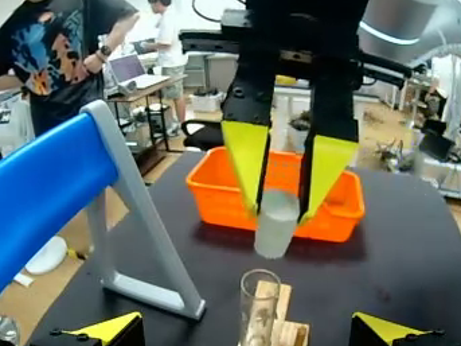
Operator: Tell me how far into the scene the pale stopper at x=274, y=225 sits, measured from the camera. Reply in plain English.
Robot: 11.7 centimetres, roughly.
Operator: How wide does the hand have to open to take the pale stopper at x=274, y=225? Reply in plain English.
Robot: Close to 1.7 centimetres.
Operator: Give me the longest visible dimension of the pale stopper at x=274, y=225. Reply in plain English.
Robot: I'd guess 3.1 centimetres.
